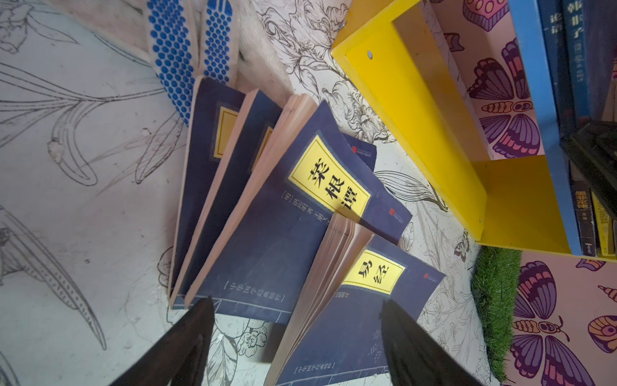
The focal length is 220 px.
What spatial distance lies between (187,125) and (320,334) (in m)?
0.173

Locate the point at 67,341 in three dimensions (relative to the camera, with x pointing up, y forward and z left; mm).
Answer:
(-74, 112, 119)

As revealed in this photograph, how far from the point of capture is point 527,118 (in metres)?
0.512

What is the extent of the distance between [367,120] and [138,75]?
0.752ft

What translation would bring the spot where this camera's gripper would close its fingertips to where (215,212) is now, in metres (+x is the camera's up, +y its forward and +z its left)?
(0.039, 0.027, 0.044)

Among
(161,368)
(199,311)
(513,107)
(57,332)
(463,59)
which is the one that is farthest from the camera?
(513,107)

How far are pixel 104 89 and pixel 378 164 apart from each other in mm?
264

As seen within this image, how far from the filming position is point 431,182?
1.165 ft

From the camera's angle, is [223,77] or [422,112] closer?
[223,77]

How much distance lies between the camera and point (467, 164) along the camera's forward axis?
1.418ft

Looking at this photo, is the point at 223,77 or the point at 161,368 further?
the point at 223,77

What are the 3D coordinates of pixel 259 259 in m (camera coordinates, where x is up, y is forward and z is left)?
(-0.041, 0.136, 0.023)

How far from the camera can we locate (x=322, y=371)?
182 mm

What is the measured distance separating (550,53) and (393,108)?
135 mm

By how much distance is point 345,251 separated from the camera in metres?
0.150

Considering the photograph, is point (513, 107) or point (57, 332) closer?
point (57, 332)

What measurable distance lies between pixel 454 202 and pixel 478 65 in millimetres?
305

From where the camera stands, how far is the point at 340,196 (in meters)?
0.168

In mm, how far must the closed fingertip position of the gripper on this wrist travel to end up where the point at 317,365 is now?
119

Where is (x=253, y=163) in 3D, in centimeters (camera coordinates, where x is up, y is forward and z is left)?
(1.5, 13.7, 2.7)

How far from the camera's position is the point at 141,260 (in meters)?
0.131

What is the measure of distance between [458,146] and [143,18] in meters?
0.485

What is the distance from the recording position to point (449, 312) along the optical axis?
1.254ft

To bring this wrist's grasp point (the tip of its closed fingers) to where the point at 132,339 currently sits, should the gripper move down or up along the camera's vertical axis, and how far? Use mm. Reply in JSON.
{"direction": "down", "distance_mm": 32}

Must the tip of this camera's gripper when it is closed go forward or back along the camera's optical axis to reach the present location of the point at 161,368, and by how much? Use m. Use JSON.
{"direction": "back", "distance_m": 0.033}

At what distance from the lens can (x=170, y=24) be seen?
13.1cm

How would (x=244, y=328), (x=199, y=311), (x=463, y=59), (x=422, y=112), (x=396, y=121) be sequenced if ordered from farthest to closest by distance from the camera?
(x=463, y=59) → (x=422, y=112) → (x=396, y=121) → (x=244, y=328) → (x=199, y=311)
